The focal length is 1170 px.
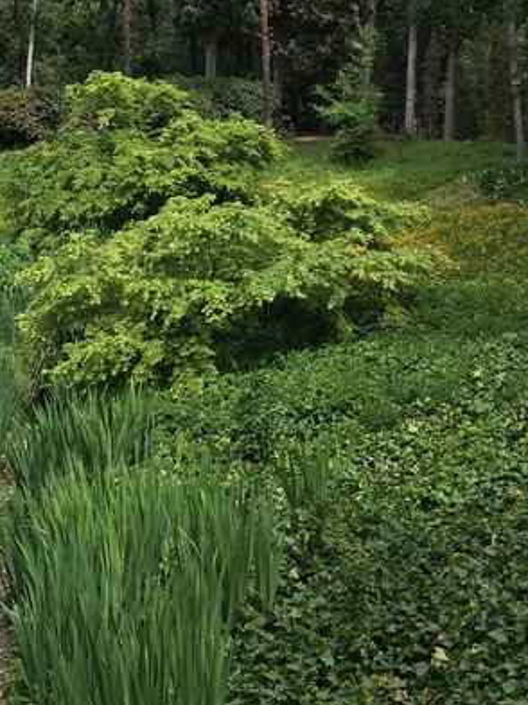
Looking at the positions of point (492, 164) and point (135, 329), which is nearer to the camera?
point (135, 329)

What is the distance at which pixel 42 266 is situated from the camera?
10814 millimetres

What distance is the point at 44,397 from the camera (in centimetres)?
1052

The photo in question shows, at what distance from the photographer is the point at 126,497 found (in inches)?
231

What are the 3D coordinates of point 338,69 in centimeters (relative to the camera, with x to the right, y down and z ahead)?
(220, -831, 3396)

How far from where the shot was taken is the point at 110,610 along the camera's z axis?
4828 millimetres

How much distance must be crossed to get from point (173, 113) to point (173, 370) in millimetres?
4007

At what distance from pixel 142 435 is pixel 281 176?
21.1 feet

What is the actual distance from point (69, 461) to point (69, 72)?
3228cm

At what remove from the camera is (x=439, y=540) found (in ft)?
20.5

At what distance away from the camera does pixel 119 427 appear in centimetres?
780

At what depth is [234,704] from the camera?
4.93 m

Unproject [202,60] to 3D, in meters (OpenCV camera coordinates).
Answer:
(-2.06, -9.92, 38.87)

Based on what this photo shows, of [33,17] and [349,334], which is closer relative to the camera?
[349,334]

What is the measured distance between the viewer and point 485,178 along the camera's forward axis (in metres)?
23.9

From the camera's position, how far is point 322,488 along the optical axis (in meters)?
7.04

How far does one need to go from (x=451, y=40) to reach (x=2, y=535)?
1061 inches

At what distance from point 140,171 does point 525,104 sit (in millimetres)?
19237

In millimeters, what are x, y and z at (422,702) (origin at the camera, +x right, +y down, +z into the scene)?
(606, 1357, 4919)

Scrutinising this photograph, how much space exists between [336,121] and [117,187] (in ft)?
67.0

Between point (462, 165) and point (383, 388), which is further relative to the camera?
point (462, 165)

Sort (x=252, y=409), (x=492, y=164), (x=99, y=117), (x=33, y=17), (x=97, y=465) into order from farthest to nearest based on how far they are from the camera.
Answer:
(x=33, y=17), (x=492, y=164), (x=99, y=117), (x=252, y=409), (x=97, y=465)

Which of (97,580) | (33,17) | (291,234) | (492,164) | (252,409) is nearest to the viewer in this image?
(97,580)
